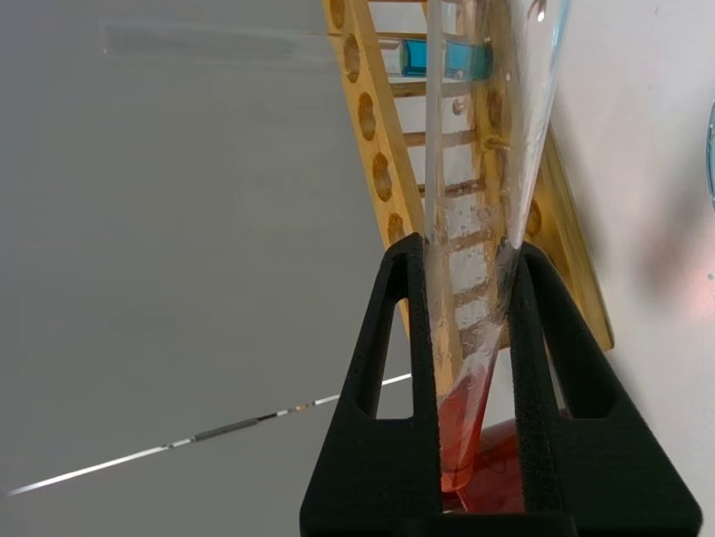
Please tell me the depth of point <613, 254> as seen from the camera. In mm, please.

Maybe 232mm.

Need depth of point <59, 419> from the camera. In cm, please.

Approximately 39cm.

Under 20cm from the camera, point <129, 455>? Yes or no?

no

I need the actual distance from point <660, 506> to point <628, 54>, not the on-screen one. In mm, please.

About 198mm.

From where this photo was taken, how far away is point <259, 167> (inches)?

I'd estimate 18in.

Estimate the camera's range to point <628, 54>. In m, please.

Close to 0.21m.

